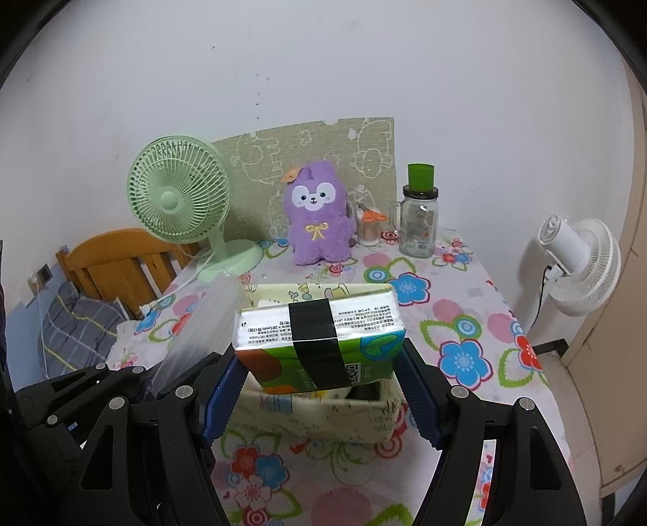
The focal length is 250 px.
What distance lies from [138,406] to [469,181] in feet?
2.277

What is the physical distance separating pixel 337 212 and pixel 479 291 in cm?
31.8

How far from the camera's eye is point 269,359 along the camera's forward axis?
10.0 centimetres

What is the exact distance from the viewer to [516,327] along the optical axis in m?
0.303

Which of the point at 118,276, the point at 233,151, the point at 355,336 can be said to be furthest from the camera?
the point at 118,276

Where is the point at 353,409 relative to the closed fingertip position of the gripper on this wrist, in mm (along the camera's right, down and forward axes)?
(23, 62, 37)

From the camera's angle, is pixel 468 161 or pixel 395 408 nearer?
pixel 395 408

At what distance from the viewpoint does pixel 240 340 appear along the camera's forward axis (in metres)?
0.099

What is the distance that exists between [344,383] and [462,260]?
18.10 inches

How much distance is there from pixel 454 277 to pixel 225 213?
452 mm

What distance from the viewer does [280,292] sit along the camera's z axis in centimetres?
30.6

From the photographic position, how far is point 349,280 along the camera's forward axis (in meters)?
0.463

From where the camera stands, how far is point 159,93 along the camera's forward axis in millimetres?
418

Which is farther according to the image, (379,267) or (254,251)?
(254,251)

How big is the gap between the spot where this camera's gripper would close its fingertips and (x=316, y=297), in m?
0.172

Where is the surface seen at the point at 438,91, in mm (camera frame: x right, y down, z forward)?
(266, -422, 401)

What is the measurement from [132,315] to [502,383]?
3.991 feet

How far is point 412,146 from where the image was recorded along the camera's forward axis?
0.492 m

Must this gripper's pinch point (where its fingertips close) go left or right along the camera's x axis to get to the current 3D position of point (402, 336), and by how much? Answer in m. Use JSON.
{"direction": "right", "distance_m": 0.032}

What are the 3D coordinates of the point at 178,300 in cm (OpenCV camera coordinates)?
(-31.2, 5.2, 47.8)

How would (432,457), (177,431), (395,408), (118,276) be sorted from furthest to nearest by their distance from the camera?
1. (118,276)
2. (432,457)
3. (395,408)
4. (177,431)

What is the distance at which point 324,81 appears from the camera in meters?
0.423

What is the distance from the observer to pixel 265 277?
1.672 ft

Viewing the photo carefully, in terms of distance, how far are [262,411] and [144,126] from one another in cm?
75.4

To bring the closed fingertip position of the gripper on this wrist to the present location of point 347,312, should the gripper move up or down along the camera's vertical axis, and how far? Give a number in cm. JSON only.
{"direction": "up", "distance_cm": 2.2}

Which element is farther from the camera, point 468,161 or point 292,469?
point 468,161

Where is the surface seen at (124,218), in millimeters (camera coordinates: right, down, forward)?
(-672, -199, 637)
